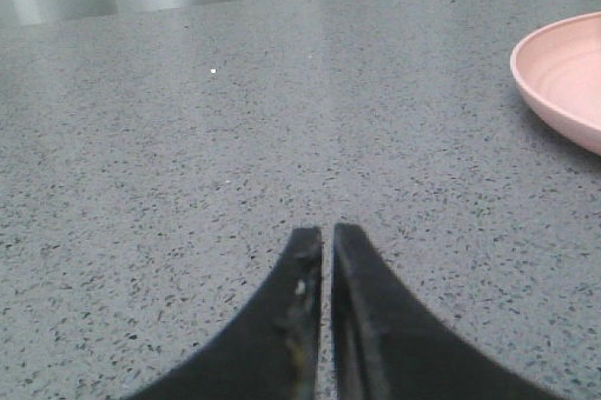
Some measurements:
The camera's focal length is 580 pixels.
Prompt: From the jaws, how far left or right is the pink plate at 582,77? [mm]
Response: Estimate: 155 mm right.

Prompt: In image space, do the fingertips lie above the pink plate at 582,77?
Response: No.

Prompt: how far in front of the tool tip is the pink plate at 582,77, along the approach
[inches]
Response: Approximately 9.1 in.

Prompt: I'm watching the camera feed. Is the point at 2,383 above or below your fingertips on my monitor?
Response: In the picture, the point at 2,383 is below the fingertips.

